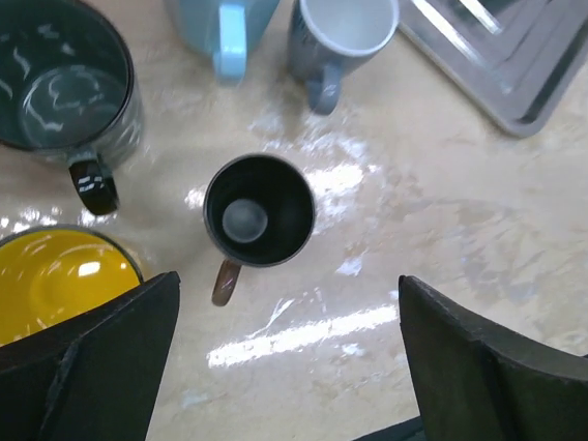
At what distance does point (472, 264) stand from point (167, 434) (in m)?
0.292

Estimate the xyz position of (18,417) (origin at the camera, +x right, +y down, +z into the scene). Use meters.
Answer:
(-0.046, 0.033, 0.068)

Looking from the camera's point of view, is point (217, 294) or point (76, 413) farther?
point (217, 294)

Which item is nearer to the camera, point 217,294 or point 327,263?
point 217,294

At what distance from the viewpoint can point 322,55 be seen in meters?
0.269

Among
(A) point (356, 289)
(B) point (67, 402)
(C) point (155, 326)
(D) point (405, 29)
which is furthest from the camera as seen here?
(D) point (405, 29)

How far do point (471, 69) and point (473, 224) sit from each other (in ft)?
0.495

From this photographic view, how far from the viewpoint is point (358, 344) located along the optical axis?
0.336 metres

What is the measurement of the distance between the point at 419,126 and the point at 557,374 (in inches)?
13.14

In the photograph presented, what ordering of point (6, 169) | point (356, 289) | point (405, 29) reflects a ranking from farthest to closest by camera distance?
point (405, 29)
point (356, 289)
point (6, 169)

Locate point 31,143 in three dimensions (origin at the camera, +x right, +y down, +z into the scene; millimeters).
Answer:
(-179, -53, 279)

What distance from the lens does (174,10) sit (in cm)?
26.0

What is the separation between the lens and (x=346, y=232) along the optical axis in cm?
34.1

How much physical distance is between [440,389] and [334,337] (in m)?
0.236

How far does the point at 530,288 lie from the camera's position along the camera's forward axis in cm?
38.3

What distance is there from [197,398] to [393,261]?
0.192 m

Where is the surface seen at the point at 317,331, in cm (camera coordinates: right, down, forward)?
(1.9, 9.1, 32.9)

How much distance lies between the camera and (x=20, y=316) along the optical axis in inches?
10.44

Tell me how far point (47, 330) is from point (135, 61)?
268 mm

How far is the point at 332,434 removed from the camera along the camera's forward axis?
0.325 m

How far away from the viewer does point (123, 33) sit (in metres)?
0.310

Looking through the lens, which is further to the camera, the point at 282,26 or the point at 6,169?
the point at 282,26

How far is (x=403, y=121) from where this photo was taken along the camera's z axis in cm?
36.3
